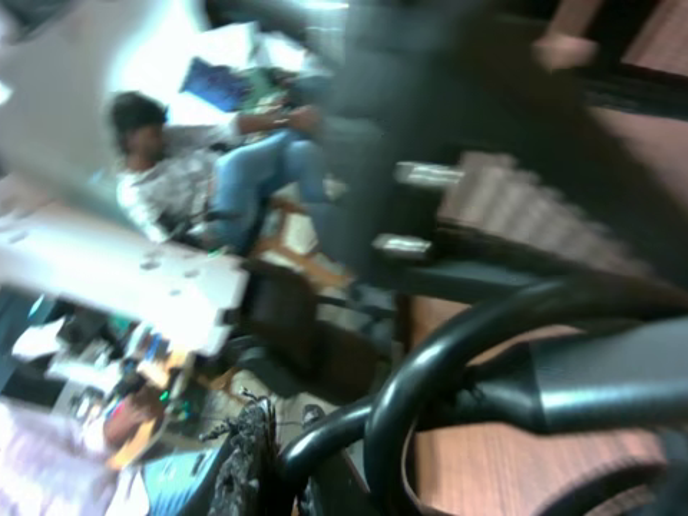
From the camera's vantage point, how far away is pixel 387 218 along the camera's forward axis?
3.86 inches

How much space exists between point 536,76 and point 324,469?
2.62 inches

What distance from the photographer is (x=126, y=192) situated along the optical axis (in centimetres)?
180.9

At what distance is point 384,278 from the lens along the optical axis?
111 millimetres

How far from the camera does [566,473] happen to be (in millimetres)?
258

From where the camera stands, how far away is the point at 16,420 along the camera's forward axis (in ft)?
3.527

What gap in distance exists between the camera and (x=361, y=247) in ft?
0.346

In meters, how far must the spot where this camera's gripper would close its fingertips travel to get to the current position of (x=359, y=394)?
0.297

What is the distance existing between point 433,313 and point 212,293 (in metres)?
0.200

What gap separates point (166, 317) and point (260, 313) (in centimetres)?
6.7

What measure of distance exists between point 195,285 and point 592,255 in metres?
0.277

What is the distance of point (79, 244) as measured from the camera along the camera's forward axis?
11.89 inches

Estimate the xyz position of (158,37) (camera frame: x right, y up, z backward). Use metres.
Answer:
(-1.255, 1.490, -3.015)

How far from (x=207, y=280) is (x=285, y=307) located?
0.061 m

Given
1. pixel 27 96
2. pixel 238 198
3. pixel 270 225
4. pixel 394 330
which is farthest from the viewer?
pixel 27 96

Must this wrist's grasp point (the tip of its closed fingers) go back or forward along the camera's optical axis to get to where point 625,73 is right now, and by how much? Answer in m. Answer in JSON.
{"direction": "forward", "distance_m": 0.070}

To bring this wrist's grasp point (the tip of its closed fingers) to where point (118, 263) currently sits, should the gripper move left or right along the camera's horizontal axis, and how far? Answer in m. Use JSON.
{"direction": "left", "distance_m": 0.147}

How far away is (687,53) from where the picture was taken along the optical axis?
323 millimetres

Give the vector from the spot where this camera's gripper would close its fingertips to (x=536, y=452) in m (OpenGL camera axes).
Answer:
(0.120, -0.077, -0.185)

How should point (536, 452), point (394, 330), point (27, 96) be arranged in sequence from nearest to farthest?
point (536, 452), point (394, 330), point (27, 96)

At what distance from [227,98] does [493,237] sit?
2838mm

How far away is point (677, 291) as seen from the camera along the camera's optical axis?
82 millimetres

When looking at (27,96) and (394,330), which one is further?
(27,96)

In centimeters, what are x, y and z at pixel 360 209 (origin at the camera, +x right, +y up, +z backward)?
(0.3, 1.0, -9.9)

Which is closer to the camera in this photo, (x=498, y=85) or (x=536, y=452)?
(x=498, y=85)

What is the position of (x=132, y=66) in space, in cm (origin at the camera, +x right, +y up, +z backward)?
(-146.2, 132.6, -306.7)

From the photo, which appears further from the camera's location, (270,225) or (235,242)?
(270,225)
